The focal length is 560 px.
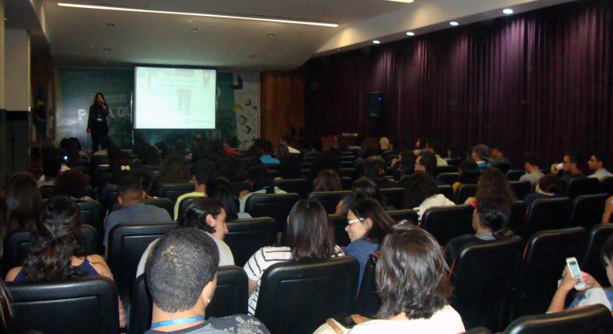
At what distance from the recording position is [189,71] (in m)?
16.5

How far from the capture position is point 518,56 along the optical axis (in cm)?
1047

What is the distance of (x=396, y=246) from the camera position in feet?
6.11

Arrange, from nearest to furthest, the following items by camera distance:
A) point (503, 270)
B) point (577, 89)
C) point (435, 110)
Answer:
point (503, 270)
point (577, 89)
point (435, 110)

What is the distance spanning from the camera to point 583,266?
3523 mm

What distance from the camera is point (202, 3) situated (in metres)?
10.6

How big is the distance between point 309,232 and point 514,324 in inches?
52.0

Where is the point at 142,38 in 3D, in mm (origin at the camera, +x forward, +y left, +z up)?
(13398, 3890, 3057)

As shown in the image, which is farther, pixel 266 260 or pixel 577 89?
pixel 577 89

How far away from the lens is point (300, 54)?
15430 millimetres

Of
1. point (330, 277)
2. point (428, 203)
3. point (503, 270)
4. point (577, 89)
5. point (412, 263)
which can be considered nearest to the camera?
point (412, 263)

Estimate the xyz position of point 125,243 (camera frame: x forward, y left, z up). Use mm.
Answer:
(3465, 1114, -472)

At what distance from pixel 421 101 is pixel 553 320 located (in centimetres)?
1158

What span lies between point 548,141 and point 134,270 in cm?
843

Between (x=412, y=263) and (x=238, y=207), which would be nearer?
(x=412, y=263)

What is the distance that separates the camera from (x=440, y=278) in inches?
71.6

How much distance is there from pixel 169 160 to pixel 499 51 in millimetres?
7304

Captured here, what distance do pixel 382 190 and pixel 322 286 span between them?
302 cm

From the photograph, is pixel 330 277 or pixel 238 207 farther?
pixel 238 207

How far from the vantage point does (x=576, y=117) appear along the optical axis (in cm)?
942

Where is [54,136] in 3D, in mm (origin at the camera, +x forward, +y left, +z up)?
(15805, 7066, 860)

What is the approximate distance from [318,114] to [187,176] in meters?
11.3

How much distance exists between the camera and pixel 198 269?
1.64 m
